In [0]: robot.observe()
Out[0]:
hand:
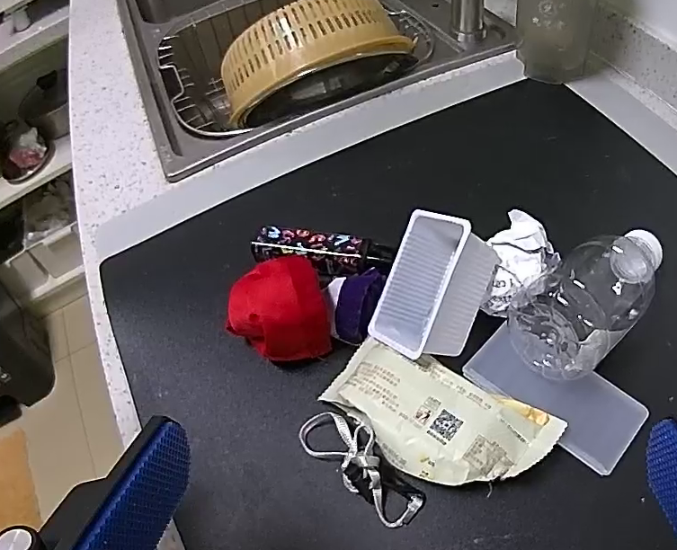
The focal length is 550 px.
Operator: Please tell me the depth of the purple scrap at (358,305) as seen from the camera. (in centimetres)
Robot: It's roughly 33.3 centimetres from the lens.
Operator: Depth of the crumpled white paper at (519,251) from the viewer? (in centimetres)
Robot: About 31.8 centimetres from the camera.
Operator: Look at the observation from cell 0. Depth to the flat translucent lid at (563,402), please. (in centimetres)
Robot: I'd estimate 29.6 centimetres.
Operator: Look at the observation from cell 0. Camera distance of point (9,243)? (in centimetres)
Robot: Somewhere near 138.9 centimetres.
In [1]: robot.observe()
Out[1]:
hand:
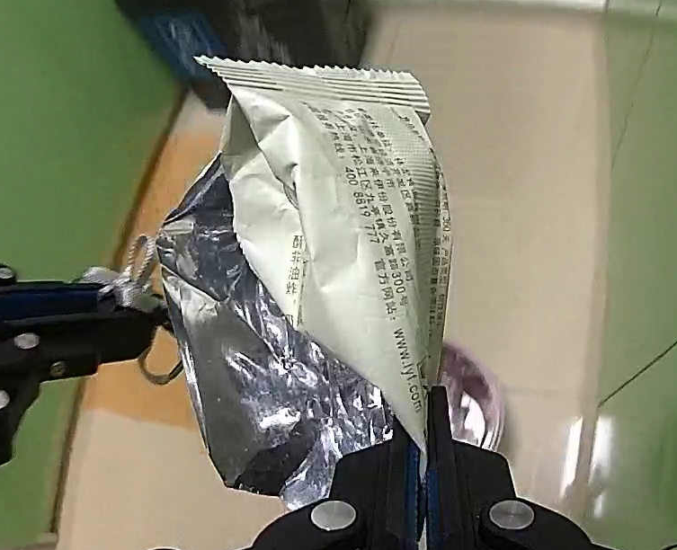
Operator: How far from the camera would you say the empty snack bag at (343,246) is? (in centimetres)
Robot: Looks like 9.3 centimetres.
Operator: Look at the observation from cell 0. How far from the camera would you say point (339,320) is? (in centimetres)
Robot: About 33.7 centimetres.
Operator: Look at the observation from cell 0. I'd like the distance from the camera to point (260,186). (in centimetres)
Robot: Looks like 45.1 centimetres.
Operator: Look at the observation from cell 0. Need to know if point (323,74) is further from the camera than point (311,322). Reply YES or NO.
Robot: YES
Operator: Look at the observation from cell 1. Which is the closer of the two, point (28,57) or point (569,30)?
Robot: It looks like point (28,57) is nearer.
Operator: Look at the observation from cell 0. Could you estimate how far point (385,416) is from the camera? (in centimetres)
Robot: Approximately 28.9 centimetres.
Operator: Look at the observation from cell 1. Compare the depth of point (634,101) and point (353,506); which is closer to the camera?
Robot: That's point (353,506).
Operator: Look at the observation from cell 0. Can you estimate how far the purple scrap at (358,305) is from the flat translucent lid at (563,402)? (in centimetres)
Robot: My estimate is 13.5 centimetres.
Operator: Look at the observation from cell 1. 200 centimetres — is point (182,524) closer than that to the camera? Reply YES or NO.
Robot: YES
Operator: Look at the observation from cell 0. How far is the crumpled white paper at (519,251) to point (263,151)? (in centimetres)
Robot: About 25.5 centimetres.
